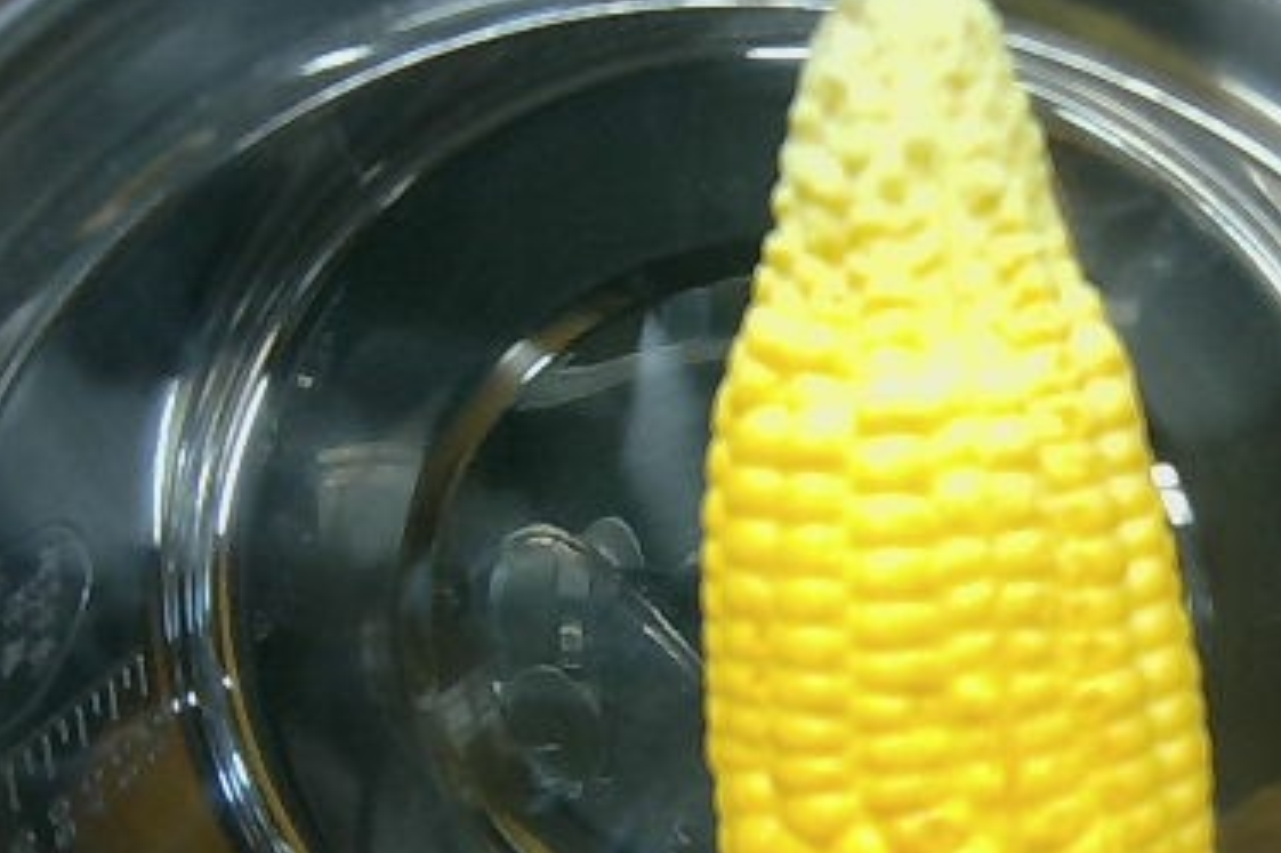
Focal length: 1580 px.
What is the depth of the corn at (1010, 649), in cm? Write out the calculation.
Actual size ≈ 4.0 cm
Opposite edges: (712, 663), (1191, 642)
Size in pixels = √((1191 - 712)² + (663 - 642)²) = 479 px
Depth = focal length × actual size / size in pixels = 1580 × 4.0 / 479 = 13.2 cm
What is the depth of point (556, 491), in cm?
26.6
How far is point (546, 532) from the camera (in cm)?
26.8
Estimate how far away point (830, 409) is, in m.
0.123
